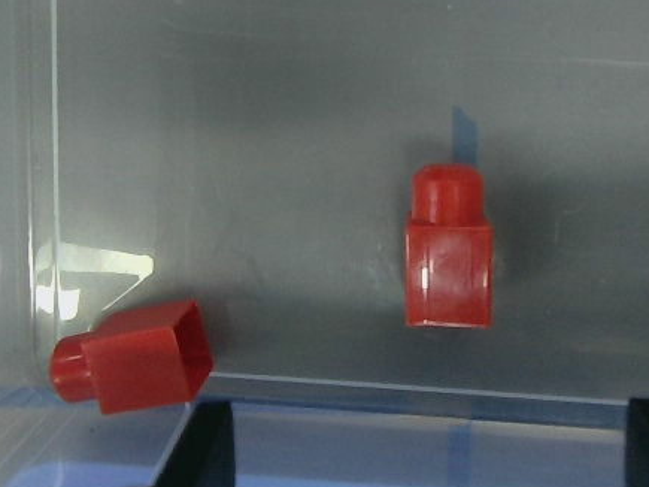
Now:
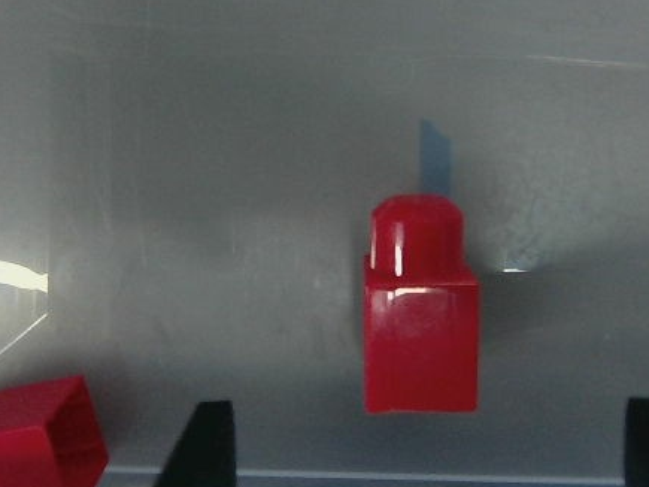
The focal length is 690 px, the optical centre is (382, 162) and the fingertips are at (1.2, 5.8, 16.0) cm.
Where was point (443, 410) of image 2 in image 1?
[465, 323]
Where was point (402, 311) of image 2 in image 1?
[434, 250]
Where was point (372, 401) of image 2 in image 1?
[411, 314]
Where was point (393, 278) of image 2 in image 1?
[428, 225]
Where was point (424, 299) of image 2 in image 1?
[451, 241]
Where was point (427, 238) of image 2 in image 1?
[454, 196]
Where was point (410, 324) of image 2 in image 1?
[440, 260]
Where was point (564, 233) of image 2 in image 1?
[566, 197]
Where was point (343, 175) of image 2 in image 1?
[393, 149]
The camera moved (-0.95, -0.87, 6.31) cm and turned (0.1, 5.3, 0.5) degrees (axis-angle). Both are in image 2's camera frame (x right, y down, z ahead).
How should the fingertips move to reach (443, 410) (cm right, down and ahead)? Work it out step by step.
Match in image 1: (465, 323)
Lens distortion: small
Without the rotation = (465, 323) rotated by (-0.1, -5.3, -0.5) degrees = (402, 323)
Shift in y = 323 − 410 = -87 px
Pixels from centre = 323 − 162 = 161 px
Depth = (focal length × move down − pixels from centre × move ahead) / shift = (690 × (-0.87) − 161 × 6.31) / (-87) = (-600.3 − 1015.91) / (-87) = -1616.21 / (-87) = 18.6 cm
Right of the camera = (x − centre x) × depth / focal length = (443 − 382) × 18.6 / 690 = 1.6 cm
Down from the camera = (y − centre y) × depth / focal length = (410 − 162) × 18.6 / 690 = 6.7 cm
From the fingertips = (right, down, depth) − fingertips = (1.6, 6.7, 18.6) − (1.2, 5.8, 16.0) = (0.4, 0.9, 2.6) cm
If I closed now, would that point be between the fingertips? no
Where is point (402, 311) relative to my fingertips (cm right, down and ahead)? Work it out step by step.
Match in image 1: (434, 250)
Lens distortion: small
Without the rotation = (434, 250) rotated by (-0.1, -5.3, -0.5) degrees = (371, 251)
Shift in y = 251 − 311 = -60 px
Pixels from centre = 251 − 162 = 89 px
Depth = (focal length × move down − pixels from centre × move ahead) / shift = (690 × (-0.87) − 89 × 6.31) / (-60) = (-600.3 − 561.59) / (-60) = -1161.89 / (-60) = 19.4 cm
Right of the camera = (x − centre x) × depth / focal length = (402 − 382) × 19.4 / 690 = 0.6 cm
Down from the camera = (y − centre y) × depth / focal length = (311 − 162) × 19.4 / 690 = 4.2 cm
From the fingertips = (right, down, depth) − fingertips = (0.6, 4.2, 19.4) − (1.2, 5.8, 16.0) = (-0.6, -1.6, 3.4) cm
If I closed now, would that point be between the fingertips? no
